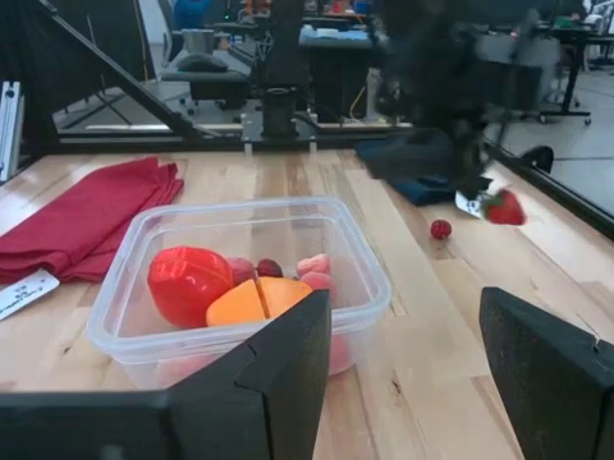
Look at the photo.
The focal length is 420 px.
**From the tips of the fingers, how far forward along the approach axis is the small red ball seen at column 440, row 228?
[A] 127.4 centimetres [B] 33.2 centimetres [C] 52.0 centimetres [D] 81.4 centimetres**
B

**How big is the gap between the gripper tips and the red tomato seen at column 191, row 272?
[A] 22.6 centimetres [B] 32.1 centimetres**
A

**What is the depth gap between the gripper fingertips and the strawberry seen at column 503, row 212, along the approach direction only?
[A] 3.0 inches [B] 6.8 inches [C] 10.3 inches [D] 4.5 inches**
C

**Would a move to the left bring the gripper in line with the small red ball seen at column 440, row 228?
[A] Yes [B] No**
B

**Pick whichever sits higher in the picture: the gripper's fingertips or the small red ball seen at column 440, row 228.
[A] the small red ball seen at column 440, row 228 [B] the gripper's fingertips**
A

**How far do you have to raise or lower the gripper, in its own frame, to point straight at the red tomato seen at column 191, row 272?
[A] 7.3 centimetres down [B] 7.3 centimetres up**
A

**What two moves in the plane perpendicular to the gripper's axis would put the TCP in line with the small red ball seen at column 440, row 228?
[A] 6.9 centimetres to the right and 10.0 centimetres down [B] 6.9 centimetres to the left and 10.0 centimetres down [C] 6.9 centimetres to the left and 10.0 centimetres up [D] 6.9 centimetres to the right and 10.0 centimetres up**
A

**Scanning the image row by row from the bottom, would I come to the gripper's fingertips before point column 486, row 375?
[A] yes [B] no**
B

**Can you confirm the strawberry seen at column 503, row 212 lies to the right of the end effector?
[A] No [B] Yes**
B

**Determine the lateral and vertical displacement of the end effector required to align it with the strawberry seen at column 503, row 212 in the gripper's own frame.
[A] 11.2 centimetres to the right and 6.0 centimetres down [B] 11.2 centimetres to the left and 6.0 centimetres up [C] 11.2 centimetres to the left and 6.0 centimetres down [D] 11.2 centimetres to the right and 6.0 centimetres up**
A

